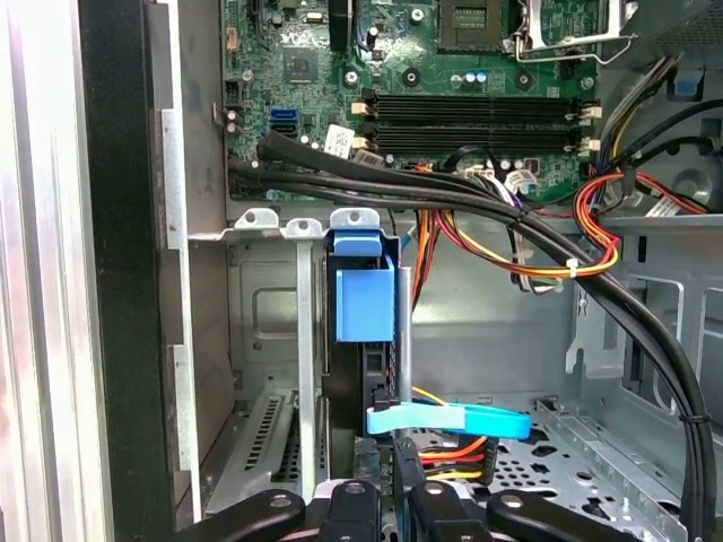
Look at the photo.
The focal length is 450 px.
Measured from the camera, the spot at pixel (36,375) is 138 mm away.
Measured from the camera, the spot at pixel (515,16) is 288 mm away.
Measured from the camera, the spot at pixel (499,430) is 163 mm away.
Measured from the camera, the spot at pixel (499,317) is 329 mm away.
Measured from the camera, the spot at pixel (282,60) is 283 mm away.
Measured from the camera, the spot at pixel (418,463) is 135 mm away.
